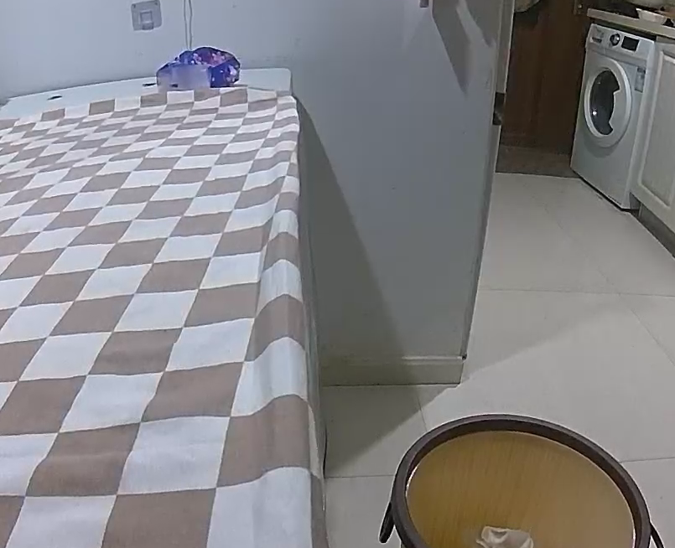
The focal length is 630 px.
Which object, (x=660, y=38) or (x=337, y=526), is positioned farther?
(x=660, y=38)

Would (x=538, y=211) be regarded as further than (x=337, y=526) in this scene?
Yes

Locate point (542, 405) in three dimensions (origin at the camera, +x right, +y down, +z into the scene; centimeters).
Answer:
(49.0, 30.2, 141.6)

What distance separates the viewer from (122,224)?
452 millimetres

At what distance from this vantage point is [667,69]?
2209 millimetres

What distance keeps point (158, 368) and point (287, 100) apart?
587 millimetres

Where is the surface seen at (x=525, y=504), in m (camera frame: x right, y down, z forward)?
(0.210, 0.249, 0.640)

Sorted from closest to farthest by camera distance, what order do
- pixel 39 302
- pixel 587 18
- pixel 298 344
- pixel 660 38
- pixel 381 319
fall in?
pixel 298 344
pixel 39 302
pixel 381 319
pixel 660 38
pixel 587 18

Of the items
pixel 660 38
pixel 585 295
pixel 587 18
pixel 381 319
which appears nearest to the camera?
pixel 381 319

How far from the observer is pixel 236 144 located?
63.3cm

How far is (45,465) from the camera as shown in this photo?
0.742ft

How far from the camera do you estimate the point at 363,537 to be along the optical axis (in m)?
1.07

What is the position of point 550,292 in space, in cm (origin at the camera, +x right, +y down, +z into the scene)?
(67.2, 4.2, 191.9)

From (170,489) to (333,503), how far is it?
3.293ft

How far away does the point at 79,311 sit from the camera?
339 millimetres

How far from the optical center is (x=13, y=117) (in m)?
0.87

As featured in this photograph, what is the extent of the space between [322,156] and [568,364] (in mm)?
858

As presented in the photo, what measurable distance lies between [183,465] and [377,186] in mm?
1087

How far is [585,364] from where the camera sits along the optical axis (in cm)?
157.7

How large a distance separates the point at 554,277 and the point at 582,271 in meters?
0.15

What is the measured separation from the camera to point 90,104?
0.85 m

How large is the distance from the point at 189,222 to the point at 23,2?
0.93m

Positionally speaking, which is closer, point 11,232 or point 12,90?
point 11,232
